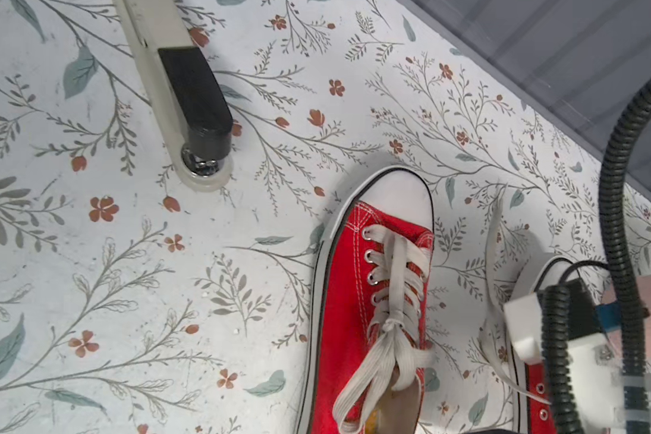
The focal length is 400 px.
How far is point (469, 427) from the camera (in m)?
0.349
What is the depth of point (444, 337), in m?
0.359
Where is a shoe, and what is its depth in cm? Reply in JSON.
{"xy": [368, 358], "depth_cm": 24.6}
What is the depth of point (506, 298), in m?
0.409
